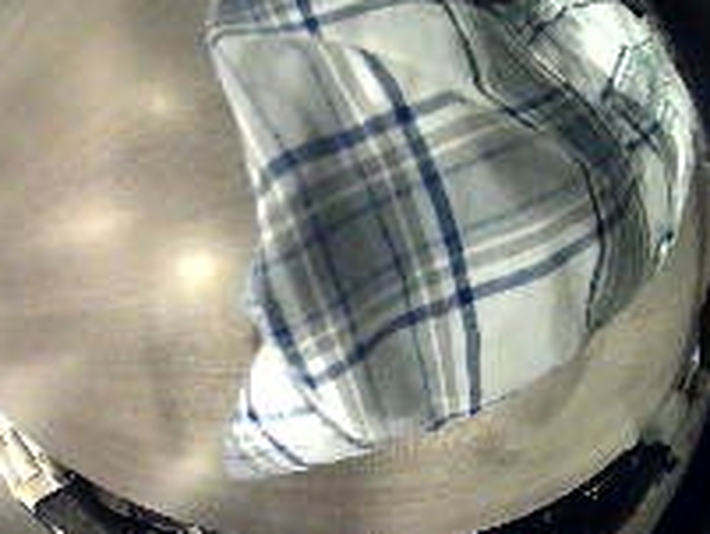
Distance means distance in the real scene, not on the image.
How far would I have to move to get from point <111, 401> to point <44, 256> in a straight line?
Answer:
117 mm.
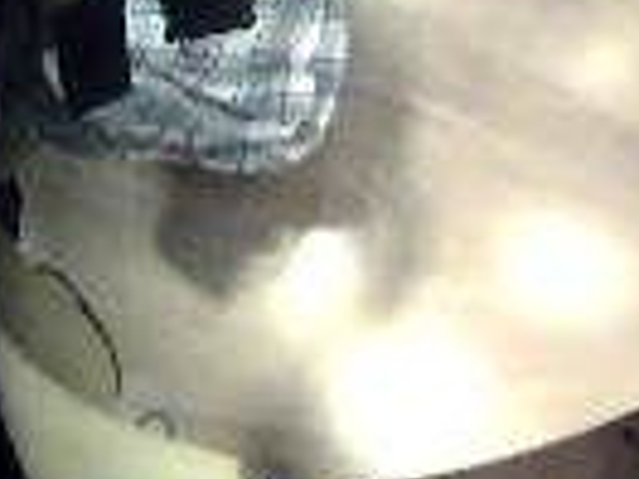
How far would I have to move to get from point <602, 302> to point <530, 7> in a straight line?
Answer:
300 mm.
